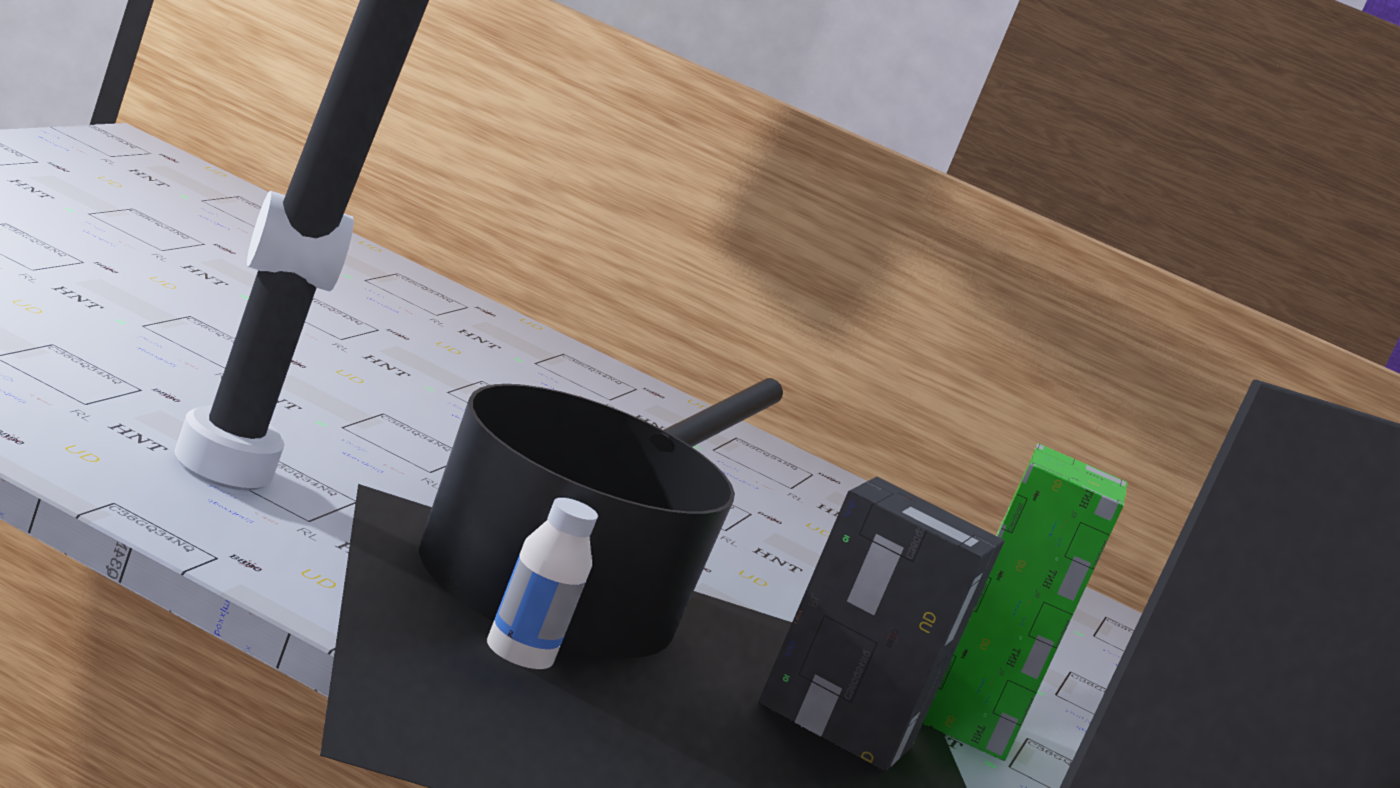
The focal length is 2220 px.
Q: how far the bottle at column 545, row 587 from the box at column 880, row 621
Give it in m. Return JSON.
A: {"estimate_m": 0.23}
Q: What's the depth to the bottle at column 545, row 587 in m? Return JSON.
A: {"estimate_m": 1.44}
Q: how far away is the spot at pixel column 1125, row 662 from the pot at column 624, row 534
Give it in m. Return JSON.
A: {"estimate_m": 0.38}
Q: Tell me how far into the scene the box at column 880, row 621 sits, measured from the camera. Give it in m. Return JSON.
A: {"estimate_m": 1.50}
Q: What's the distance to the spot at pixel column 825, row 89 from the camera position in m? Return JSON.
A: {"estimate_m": 4.79}
